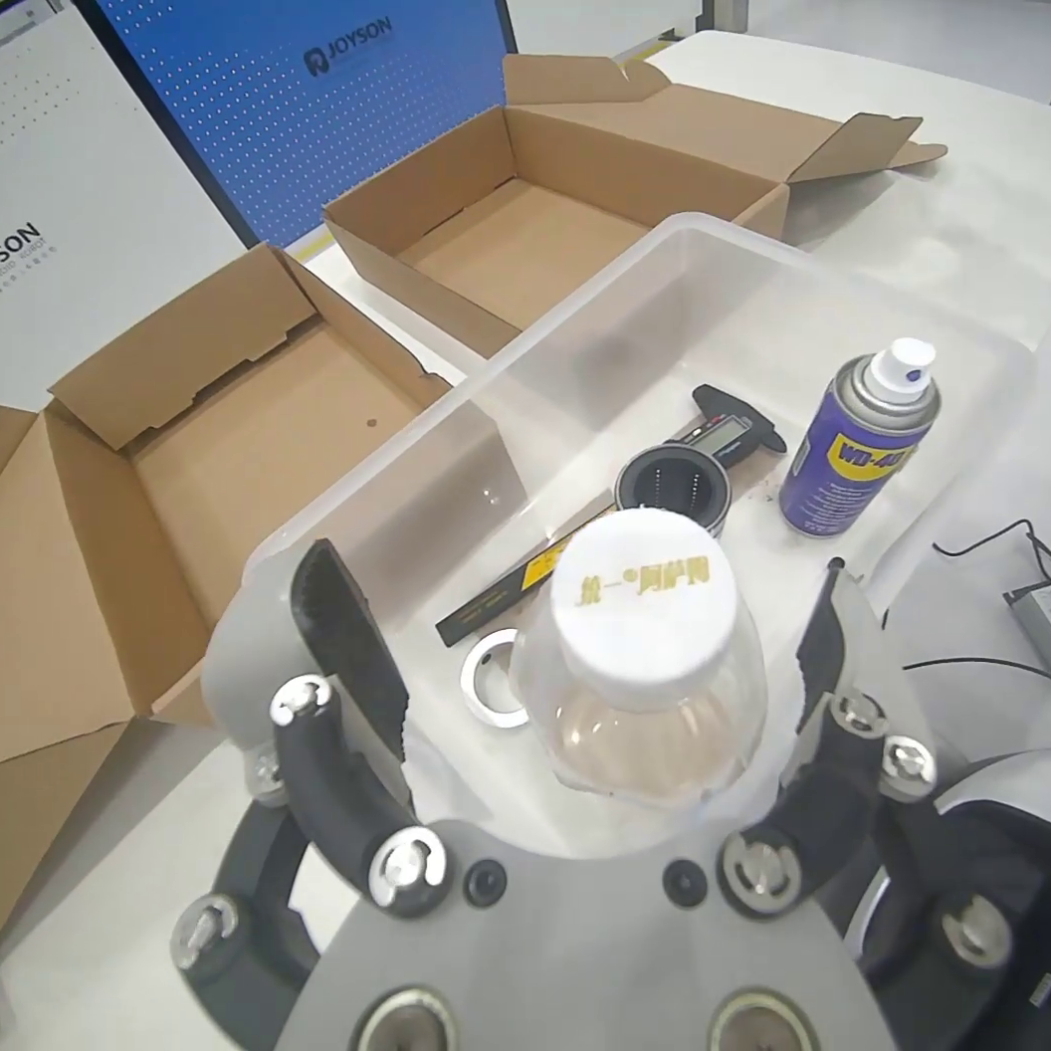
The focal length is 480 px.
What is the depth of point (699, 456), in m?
0.215
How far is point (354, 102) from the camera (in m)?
1.827
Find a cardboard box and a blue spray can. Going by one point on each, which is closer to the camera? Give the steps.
Cardboard box: at (517, 206), depth ≈ 46.8 cm
Blue spray can: at (879, 406), depth ≈ 18.1 cm
Comparison: 18.1 < 46.8
Closer: blue spray can
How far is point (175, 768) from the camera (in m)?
0.255
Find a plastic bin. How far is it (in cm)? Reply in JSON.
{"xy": [495, 472], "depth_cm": 26.4}
